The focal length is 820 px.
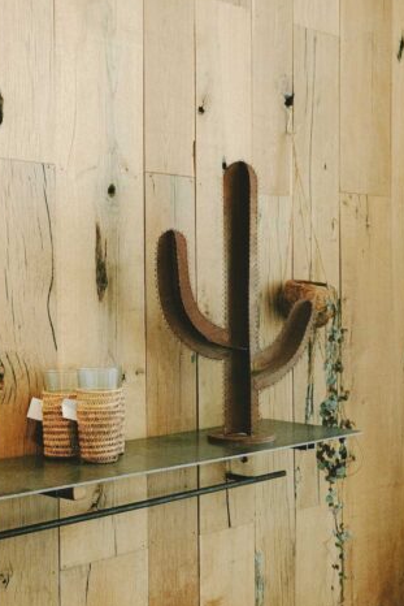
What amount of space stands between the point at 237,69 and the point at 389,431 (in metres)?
1.00

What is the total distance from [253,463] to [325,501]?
0.26 meters

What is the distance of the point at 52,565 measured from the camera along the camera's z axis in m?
1.47

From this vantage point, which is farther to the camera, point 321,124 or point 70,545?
point 321,124

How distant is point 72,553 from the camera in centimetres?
150

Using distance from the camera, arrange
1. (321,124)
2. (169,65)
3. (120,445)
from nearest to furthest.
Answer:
(120,445), (169,65), (321,124)

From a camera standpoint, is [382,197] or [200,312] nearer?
[200,312]

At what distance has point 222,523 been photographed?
176 cm

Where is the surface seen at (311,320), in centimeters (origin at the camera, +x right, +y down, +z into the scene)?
(21, 3, 162)

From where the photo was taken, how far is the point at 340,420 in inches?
78.8

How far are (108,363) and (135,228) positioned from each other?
0.27m

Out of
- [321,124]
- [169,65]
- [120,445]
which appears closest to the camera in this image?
[120,445]

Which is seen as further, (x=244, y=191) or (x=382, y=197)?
(x=382, y=197)

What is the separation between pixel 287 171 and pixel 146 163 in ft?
1.35

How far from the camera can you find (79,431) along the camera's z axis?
1.37 meters

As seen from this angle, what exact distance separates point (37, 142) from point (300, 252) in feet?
2.37

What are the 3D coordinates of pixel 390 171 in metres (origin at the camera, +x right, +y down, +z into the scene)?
(0.49, -0.34, 2.13)

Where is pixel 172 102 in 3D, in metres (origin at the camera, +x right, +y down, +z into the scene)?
(-0.06, -0.41, 1.66)

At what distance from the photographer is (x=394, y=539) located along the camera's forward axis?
218 cm

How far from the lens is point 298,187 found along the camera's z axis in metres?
1.91

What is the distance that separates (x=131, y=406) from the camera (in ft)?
5.22

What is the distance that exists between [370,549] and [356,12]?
135 centimetres

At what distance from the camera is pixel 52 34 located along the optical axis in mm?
1471
